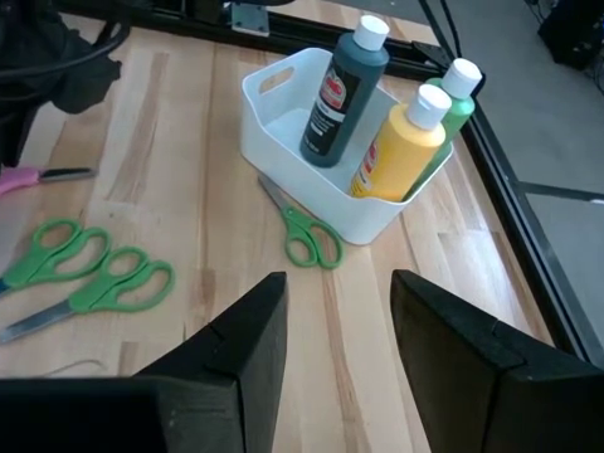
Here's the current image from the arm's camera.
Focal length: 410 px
distance, fingertips to the white tub seen at column 287, row 93: 0.397 m
